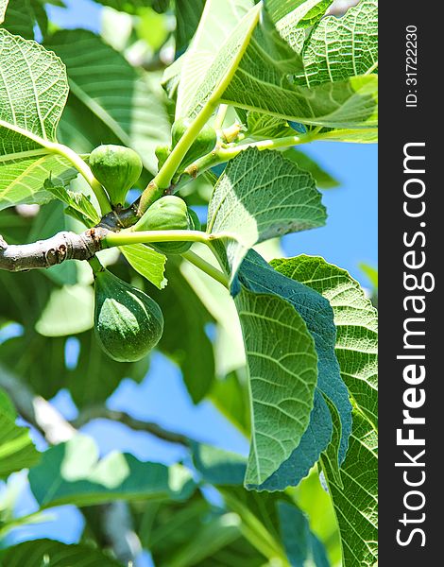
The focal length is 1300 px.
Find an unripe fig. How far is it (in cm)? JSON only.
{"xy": [125, 318], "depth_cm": 66.7}
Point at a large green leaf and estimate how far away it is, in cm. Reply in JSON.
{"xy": [326, 370], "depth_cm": 66.1}
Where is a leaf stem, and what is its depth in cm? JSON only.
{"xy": [195, 125], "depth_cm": 64.1}
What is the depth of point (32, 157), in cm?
71.0
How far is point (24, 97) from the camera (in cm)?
69.8
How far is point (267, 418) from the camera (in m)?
0.601
